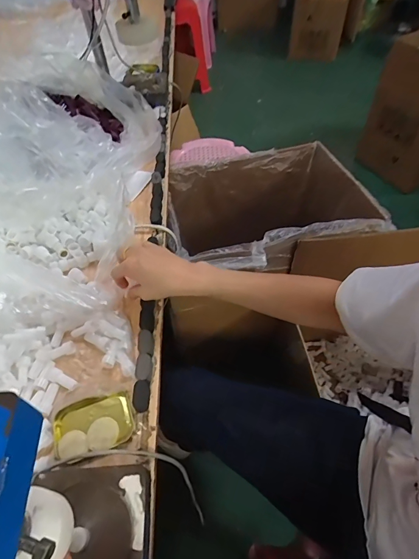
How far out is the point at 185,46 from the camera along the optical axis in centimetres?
214.4

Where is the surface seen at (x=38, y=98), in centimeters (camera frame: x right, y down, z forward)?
(-26.6, -28.2, 53.5)

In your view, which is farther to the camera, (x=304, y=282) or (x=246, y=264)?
(x=246, y=264)

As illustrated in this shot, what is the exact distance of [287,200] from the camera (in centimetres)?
108.0

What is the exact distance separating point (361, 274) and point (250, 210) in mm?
660

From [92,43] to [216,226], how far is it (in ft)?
1.879

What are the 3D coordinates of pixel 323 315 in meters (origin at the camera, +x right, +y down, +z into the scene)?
(0.151, 0.047, 0.457)

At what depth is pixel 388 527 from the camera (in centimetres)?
41.8

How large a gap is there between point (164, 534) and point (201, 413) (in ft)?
1.647

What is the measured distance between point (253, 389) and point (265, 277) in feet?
0.760

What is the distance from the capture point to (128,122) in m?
0.779

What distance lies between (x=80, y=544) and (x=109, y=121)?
0.815 metres

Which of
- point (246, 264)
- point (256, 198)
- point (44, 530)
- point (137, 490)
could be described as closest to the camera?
point (44, 530)

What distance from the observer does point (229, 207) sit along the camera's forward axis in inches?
40.96

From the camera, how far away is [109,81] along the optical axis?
875 millimetres

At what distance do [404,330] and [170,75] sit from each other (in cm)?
97.1

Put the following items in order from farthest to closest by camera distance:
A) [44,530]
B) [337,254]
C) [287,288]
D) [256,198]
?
[256,198] → [337,254] → [287,288] → [44,530]

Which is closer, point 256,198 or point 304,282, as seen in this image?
point 304,282

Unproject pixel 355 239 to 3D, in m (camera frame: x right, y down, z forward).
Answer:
(0.334, -0.093, 0.788)

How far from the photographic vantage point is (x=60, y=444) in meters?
0.422

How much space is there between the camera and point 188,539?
878mm

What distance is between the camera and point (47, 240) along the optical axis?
587 mm
